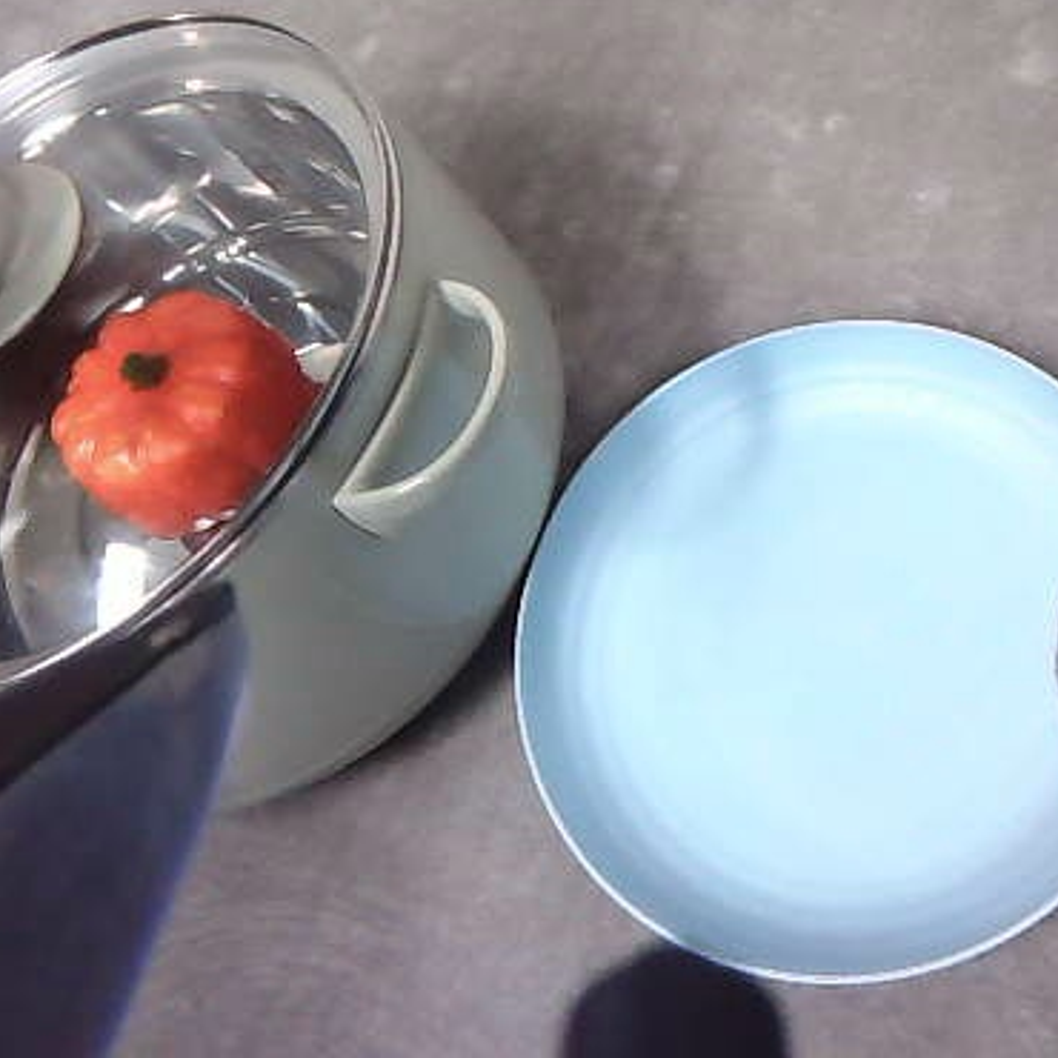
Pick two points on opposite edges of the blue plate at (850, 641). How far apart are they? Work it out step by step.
Actual span ≈ 19.7 cm
Opposite edges: (726, 964), (957, 333)
Span in pixels = √((957 - 726)² + (964 - 333)²) = 672 px
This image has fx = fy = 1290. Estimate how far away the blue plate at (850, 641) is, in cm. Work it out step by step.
Depth = focal length × actual span / span in pixels = 1290 × 19.7 / 672 = 37.8 cm
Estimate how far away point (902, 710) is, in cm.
38.0
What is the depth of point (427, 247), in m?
0.368
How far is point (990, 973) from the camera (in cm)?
34.1
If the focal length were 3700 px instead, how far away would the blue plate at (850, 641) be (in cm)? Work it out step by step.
Depth = focal length × actual span / span in pixels = 3700 × 19.7 / 672 = 108.5 cm
